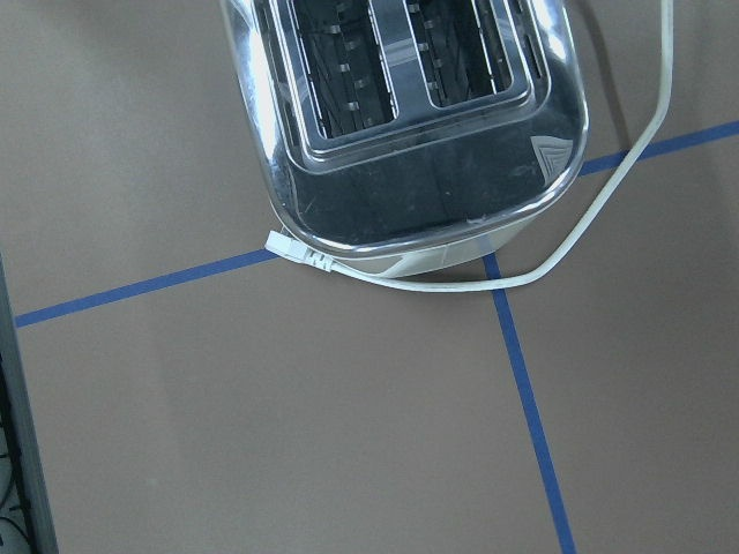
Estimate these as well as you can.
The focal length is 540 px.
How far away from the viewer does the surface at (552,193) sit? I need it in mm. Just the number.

222

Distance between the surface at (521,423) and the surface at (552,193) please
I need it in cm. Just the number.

22.5

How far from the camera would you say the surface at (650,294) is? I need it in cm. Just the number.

39.1

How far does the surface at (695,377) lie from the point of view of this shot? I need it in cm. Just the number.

38.4

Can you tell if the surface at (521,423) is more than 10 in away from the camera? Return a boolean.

true

